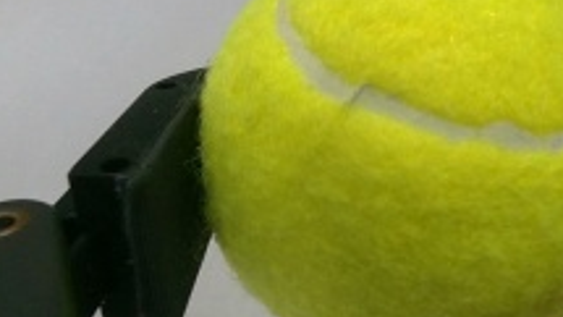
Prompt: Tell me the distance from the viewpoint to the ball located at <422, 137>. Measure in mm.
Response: 68 mm

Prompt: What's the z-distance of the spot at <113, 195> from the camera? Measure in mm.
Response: 78 mm

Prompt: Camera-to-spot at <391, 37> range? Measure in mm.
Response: 70 mm

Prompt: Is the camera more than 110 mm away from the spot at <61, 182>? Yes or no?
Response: Yes

